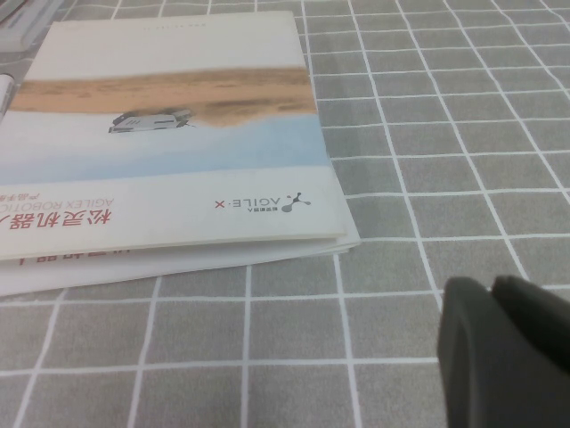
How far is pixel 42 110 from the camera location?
397mm

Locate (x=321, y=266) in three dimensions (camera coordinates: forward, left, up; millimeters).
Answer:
(293, -23, -25)

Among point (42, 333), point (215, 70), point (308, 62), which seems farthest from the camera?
point (308, 62)

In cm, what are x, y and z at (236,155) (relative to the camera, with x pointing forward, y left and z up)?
(34.9, 2.7, 4.2)

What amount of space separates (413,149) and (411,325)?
0.503 feet

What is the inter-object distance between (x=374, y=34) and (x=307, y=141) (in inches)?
8.89

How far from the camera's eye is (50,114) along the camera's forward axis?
0.392m

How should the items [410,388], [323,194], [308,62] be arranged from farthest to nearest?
[308,62], [323,194], [410,388]

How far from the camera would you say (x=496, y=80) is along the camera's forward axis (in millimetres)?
443

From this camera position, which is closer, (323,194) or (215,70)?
(323,194)

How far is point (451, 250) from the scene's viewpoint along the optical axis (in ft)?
0.979

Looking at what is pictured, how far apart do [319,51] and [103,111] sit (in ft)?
0.708

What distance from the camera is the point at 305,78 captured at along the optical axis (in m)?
0.427

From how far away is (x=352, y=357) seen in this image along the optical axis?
250 millimetres

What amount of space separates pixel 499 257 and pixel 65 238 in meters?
0.235

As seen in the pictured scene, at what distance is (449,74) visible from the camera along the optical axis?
45.7cm

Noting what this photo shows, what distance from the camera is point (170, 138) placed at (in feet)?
1.195

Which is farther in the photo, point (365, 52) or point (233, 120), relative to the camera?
point (365, 52)

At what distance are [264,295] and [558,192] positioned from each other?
0.196 metres

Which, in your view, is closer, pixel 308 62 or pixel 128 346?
pixel 128 346

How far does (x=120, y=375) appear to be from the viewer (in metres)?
0.245

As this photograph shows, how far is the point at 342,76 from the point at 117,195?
0.775 ft

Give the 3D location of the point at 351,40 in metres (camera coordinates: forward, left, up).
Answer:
(0.522, -0.071, 0.173)
